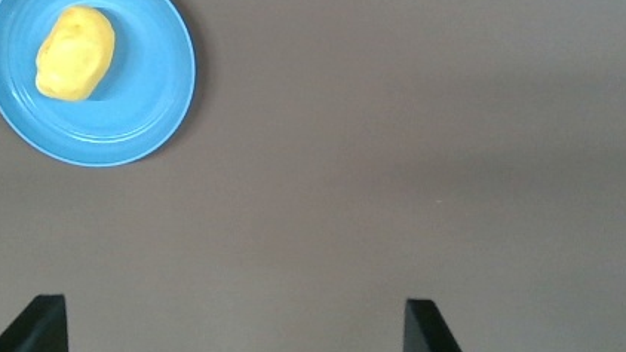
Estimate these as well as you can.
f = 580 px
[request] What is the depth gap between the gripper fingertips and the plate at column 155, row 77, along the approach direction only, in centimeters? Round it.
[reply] Still 39 cm.
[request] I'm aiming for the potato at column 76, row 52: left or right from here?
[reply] I'd say left.
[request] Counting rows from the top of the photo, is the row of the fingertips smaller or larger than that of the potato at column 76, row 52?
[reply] The row number is larger for the fingertips.
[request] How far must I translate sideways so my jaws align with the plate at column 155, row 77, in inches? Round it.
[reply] That's 4 in to the left.
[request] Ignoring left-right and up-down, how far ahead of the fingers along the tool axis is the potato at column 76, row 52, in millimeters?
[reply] Estimated 346 mm.
